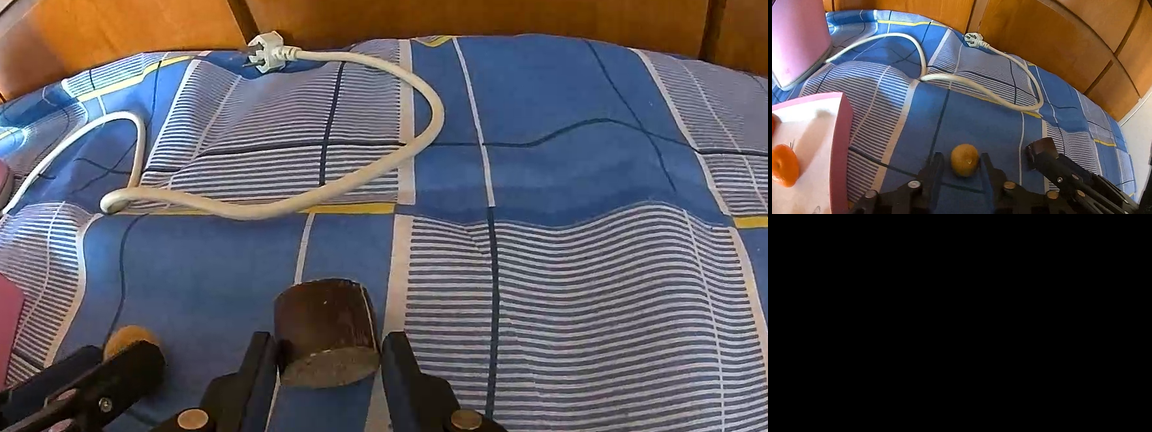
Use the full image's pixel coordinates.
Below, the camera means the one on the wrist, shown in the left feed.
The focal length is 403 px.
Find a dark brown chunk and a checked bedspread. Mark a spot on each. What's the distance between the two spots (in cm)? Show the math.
Dark brown chunk: at (326, 332), depth ≈ 11.5 cm
Checked bedspread: at (598, 276), depth ≈ 12.3 cm
Offset across the image ≈ 10.1 cm
Depth offset = 12.3 − 11.5 = 0.8 cm
Distance = √(offset across the image² + depth offset²) = √(10.1² + 0.8²) = 10.1 cm
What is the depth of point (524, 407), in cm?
10.9
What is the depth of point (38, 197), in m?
0.263
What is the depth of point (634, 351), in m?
0.103
